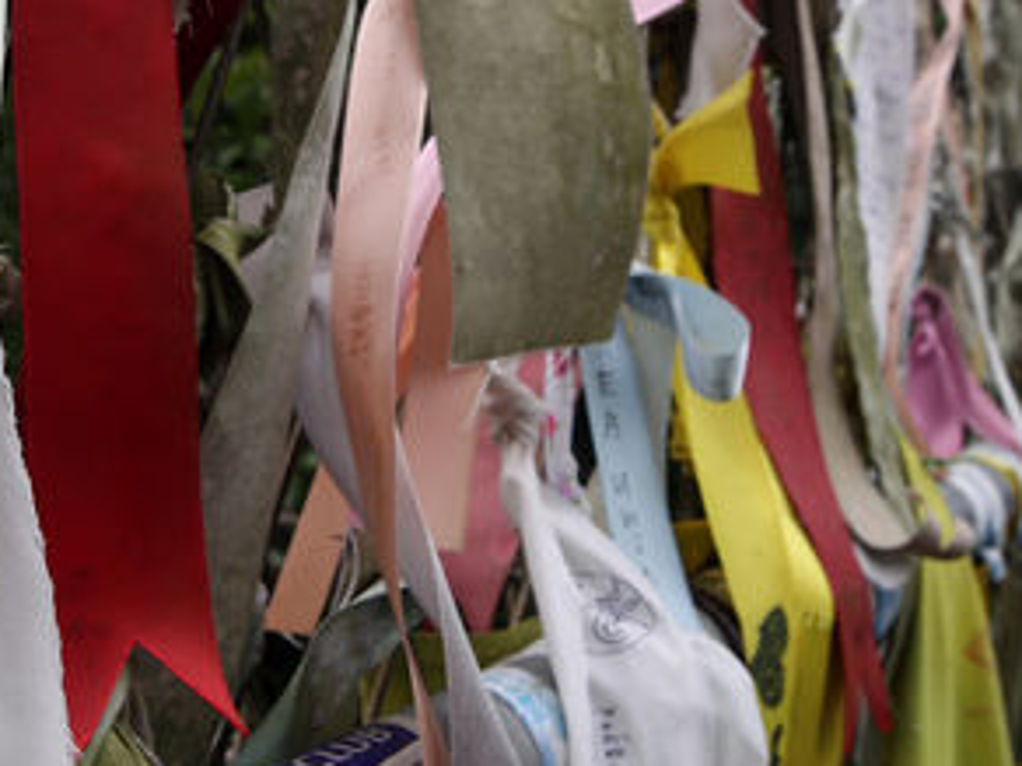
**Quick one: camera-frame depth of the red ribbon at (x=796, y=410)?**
571 mm

